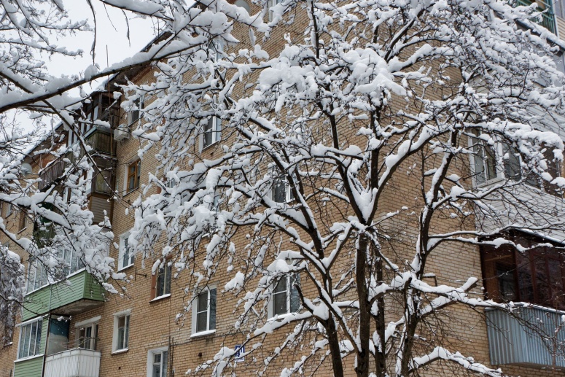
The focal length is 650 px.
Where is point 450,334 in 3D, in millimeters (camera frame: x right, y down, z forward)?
(3313, 2902, 13034)

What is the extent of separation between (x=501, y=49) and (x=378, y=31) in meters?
2.75

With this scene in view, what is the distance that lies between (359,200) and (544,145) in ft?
11.2

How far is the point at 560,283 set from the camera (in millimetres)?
14798

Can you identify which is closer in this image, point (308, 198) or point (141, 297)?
point (308, 198)

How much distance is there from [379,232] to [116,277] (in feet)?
12.8

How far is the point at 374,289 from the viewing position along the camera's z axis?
9.14m

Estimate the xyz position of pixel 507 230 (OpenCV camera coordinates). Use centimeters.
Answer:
(382, 73, 1134)

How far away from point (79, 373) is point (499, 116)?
1599 centimetres

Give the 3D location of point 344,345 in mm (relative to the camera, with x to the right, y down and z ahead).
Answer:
(932, 2384, 9860)

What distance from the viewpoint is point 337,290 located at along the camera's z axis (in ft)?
34.3

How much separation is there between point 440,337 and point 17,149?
752cm

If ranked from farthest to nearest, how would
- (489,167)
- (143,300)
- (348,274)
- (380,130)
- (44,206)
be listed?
(143,300)
(489,167)
(348,274)
(380,130)
(44,206)

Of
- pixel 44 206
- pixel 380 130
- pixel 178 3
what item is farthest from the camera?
pixel 380 130

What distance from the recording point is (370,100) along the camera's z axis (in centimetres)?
852

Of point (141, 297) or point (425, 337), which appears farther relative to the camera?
point (141, 297)

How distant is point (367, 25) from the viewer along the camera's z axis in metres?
11.2

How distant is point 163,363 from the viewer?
18.3 metres

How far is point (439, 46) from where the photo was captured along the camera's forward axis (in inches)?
402

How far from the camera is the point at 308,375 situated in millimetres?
12792

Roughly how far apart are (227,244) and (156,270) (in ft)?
5.00

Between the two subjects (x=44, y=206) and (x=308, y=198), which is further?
(x=308, y=198)

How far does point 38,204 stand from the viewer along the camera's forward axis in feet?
22.7
